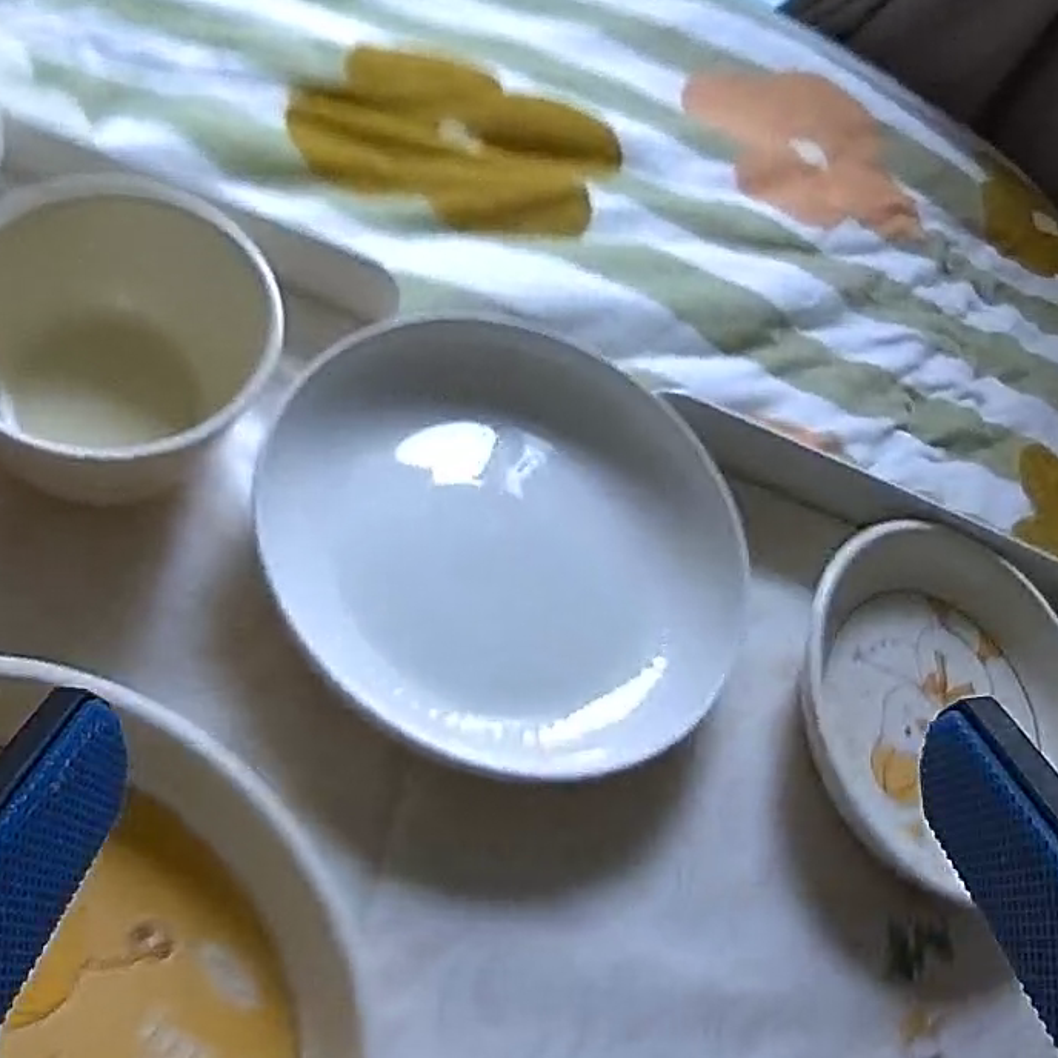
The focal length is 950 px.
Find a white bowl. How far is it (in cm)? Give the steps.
Location: (497, 540)
Edge pixels: (269, 438), (732, 660)
Size in pixels = √((732 - 269)² + (660 - 438)²) = 513 px
Real size ≈ 19.0 cm
Distance = focal length × real size / size in pixels = 950 × 19.0 / 513 = 35.2 cm
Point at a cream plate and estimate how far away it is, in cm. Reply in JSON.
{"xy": [915, 625], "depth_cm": 41.1}
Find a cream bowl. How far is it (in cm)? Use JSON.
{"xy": [105, 319], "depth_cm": 32.6}
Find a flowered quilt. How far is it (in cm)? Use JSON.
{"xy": [437, 76], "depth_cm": 82.3}
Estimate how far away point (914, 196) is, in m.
1.048
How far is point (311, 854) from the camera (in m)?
0.241
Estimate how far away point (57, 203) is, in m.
0.297
